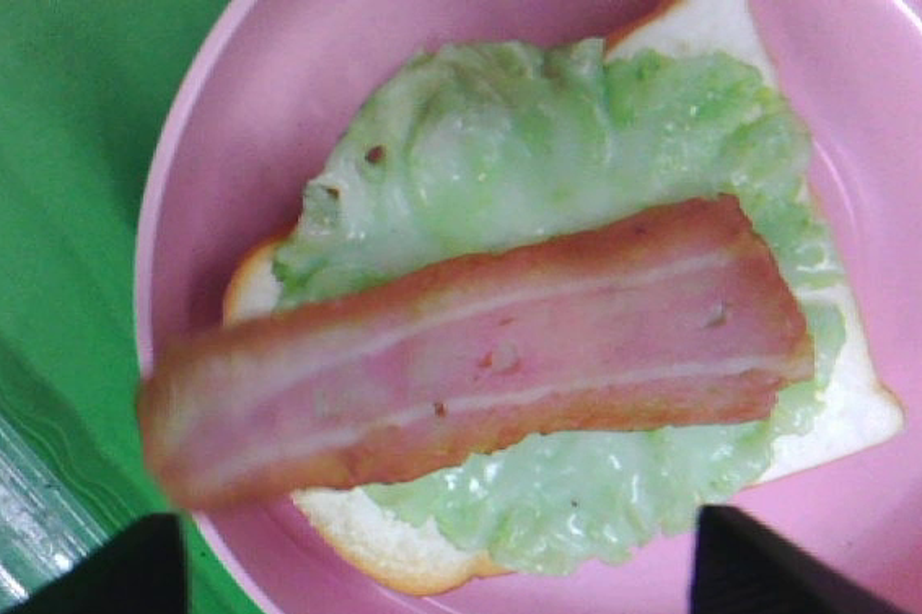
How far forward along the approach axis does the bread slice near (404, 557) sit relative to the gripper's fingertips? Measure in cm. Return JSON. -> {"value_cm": 6.2}
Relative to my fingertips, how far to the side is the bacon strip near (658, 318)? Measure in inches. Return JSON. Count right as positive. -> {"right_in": 1.6}
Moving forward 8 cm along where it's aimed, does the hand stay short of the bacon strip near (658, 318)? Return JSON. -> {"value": false}
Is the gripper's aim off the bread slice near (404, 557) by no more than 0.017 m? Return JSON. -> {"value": false}
